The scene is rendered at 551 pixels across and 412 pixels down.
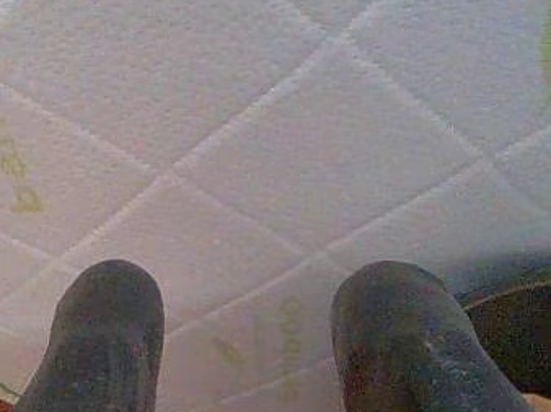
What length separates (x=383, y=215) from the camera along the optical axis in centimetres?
35.2

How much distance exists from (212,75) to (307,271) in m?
0.153

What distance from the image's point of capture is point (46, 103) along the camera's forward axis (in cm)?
28.5

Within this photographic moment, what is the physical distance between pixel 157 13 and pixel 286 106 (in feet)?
0.227

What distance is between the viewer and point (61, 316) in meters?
0.094

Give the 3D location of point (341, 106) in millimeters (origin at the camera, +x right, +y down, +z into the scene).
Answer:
(27, -42, 294)

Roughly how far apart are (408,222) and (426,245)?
2.4 cm

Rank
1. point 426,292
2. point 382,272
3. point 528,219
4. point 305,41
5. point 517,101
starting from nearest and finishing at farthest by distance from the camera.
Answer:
point 426,292
point 382,272
point 305,41
point 517,101
point 528,219

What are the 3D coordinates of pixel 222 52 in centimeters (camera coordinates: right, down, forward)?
(-2.2, -6.1, 26.9)

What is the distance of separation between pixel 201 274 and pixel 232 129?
0.120 m

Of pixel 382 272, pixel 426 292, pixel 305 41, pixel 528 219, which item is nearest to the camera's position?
pixel 426 292

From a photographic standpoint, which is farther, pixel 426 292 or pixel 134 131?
pixel 134 131

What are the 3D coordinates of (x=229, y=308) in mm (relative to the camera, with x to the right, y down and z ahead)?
(-30, 67, 424)

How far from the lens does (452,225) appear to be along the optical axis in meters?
0.360

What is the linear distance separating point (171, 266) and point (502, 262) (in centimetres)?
18.8

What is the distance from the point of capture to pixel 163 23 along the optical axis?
0.846 ft

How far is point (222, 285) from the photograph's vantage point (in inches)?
15.79

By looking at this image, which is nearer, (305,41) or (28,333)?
(305,41)

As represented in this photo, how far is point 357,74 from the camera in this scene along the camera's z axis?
28.1cm

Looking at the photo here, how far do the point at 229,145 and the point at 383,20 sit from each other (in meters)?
0.089

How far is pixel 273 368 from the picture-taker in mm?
501

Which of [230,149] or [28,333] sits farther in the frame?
[28,333]

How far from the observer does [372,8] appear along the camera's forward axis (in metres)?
0.258
